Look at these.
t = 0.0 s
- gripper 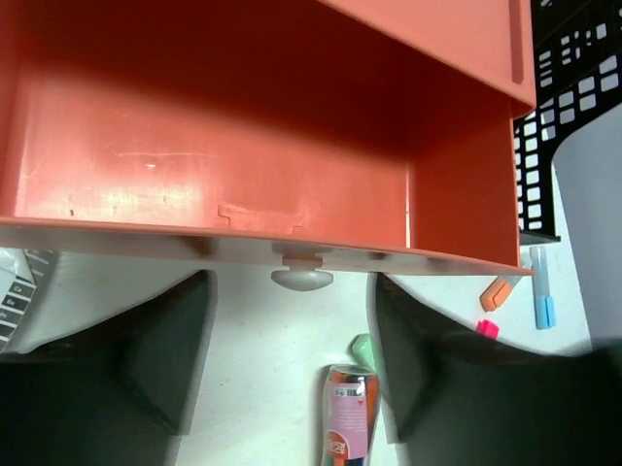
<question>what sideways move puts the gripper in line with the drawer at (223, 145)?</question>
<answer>With respect to the gripper tips, the lateral displacement of the drawer at (223, 145) is 0.029 m to the left.</answer>
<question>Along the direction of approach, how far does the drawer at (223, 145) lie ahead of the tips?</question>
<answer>Along where the gripper points, the separation between its tips and the drawer at (223, 145) is 0.051 m.</answer>
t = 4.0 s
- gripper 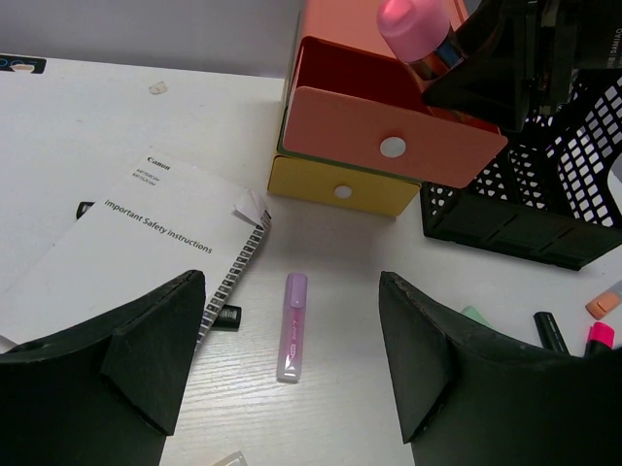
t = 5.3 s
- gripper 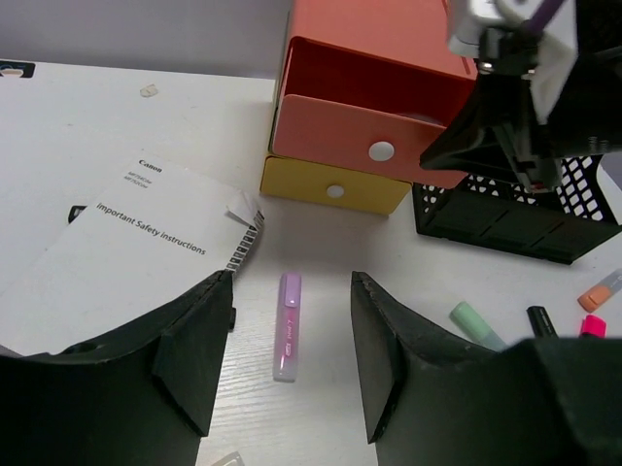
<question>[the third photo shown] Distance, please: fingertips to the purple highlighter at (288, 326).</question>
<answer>The Euclidean distance from the gripper fingertips to the purple highlighter at (288, 326) is 0.265 m.</answer>
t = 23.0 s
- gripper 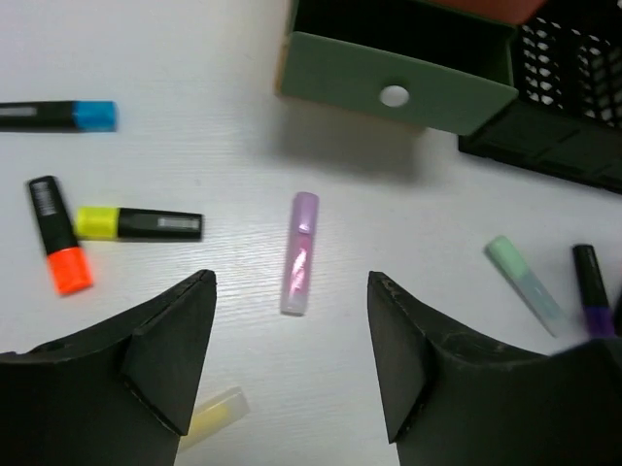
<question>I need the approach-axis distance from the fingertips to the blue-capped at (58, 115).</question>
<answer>Along the tool axis, the blue-capped at (58, 115) sits beyond the tool tip by 0.220 m.</answer>
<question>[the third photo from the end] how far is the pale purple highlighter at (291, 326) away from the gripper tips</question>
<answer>The pale purple highlighter at (291, 326) is located 0.263 m from the end effector's fingertips.</answer>
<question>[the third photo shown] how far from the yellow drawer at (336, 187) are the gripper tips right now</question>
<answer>The yellow drawer at (336, 187) lies roughly 0.344 m from the fingertips.</answer>
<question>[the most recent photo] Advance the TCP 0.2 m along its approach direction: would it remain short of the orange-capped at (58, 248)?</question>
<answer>no</answer>
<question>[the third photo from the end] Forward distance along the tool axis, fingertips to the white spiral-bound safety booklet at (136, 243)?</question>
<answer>Along where the gripper points, the separation between its tips and the white spiral-bound safety booklet at (136, 243) is 0.166 m.</answer>
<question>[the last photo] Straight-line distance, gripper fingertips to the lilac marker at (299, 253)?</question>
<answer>Distance from the claw tips to the lilac marker at (299, 253) is estimated at 0.207 m.</answer>
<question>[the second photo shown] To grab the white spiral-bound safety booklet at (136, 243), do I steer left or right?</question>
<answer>To reach the white spiral-bound safety booklet at (136, 243), the hand has to go left.</answer>
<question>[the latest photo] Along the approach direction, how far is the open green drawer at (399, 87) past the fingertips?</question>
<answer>The along-axis distance from the fingertips to the open green drawer at (399, 87) works out to 0.199 m.</answer>
